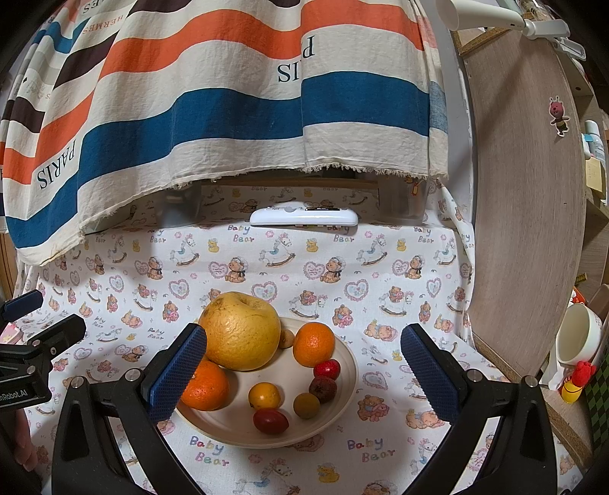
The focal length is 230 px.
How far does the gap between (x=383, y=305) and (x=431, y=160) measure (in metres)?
0.214

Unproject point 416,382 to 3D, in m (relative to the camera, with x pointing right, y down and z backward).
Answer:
(0.130, 0.147, -0.221)

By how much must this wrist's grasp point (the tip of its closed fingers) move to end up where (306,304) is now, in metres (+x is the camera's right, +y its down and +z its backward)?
(0.002, 0.032, -0.201)

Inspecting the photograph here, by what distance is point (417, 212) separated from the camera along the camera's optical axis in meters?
0.322

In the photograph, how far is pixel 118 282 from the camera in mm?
302

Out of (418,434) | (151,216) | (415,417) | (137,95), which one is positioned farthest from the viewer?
(151,216)

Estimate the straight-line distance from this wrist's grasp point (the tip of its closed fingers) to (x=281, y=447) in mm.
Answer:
122

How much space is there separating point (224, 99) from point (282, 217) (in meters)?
0.168

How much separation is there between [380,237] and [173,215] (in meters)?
0.299

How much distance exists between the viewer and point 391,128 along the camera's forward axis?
0.215 meters

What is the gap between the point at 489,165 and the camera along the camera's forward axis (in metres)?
0.253

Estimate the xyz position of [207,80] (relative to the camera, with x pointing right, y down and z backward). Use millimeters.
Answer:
(-112, -203, -195)

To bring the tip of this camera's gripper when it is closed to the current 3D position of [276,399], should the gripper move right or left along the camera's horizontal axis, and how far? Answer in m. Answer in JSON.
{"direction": "left", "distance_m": 0.025}

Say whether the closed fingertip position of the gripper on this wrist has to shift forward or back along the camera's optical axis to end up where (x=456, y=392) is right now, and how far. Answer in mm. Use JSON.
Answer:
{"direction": "back", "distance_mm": 75}

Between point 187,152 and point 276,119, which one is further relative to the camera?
point 276,119

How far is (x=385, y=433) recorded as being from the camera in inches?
6.00

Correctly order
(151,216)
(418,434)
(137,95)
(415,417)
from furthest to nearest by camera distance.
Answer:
(151,216) → (137,95) → (415,417) → (418,434)

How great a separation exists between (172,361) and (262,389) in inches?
5.15

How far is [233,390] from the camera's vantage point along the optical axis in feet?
0.652

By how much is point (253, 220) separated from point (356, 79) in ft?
0.711

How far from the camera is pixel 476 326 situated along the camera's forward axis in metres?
0.288

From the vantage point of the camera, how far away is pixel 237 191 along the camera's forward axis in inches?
16.10

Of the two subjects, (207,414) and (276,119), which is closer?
(207,414)

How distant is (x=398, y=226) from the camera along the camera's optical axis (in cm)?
31.9

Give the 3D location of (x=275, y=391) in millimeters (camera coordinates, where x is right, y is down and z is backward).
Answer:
(-25, 117, -179)

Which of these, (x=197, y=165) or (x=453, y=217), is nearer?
(x=197, y=165)

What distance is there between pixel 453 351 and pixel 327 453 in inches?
9.90
